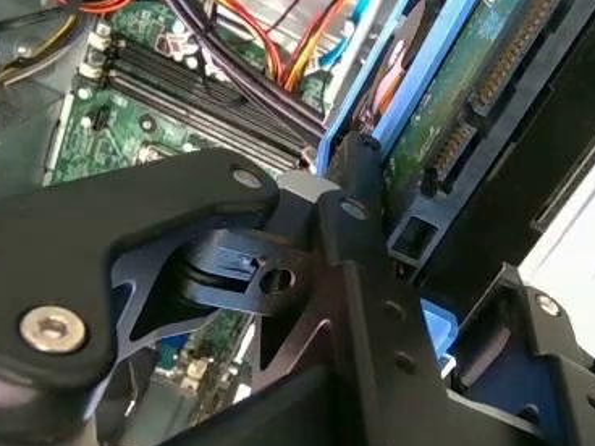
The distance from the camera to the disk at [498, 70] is 113 mm.
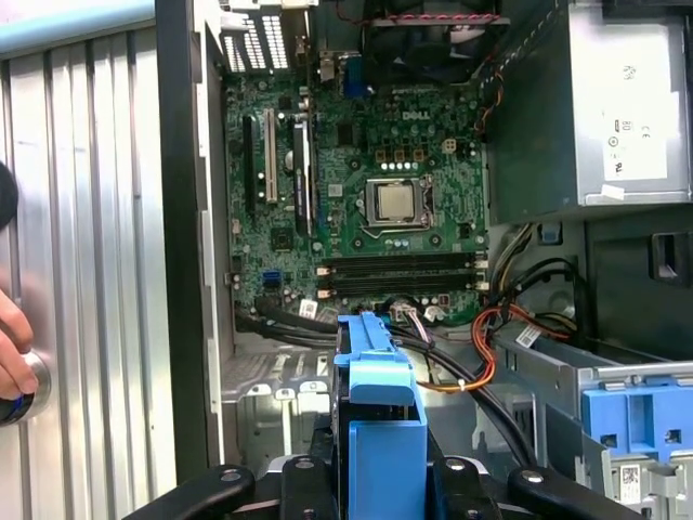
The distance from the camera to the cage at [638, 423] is 268 mm.
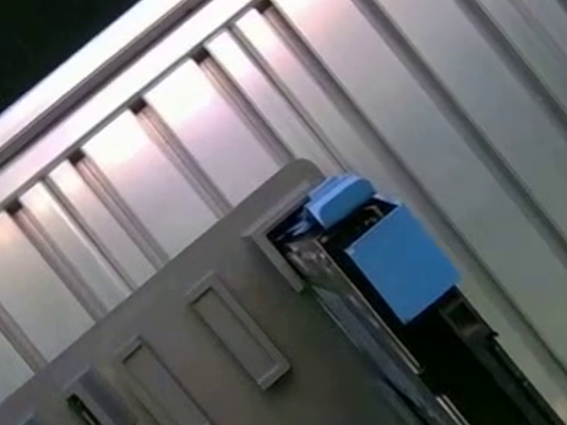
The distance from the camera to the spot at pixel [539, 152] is 353 mm.
